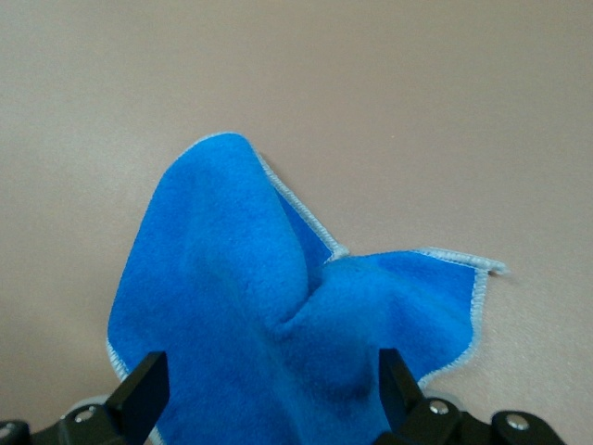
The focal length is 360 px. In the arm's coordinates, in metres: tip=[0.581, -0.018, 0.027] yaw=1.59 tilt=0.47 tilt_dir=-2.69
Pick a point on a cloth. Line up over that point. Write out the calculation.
Cloth: at (278, 324)
Where the gripper would land: (274, 354)
Gap right in the picture ≈ 0.009 m
Gap up in the picture ≈ 0.013 m
Picture right, in the arm's axes = (cos(yaw), sin(yaw)) = (cos(1.59), sin(1.59)) = (-0.019, 1.000)
Picture up, in the arm's axes = (-sin(yaw), cos(yaw)) = (-1.000, -0.019)
Move = gap right · picture right + gap up · picture up = 0.009 · (-0.019, 1.000) + 0.013 · (-1.000, -0.019) = (-0.013, 0.009) m
Target = tip + move = (0.581, -0.018) + (-0.013, 0.009) = (0.568, -0.009) m
Distance to move = √((-0.013)² + 0.009²) = 0.016 m
Already lined up (within 0.02 m)? 0.016 < 0.02, so yes
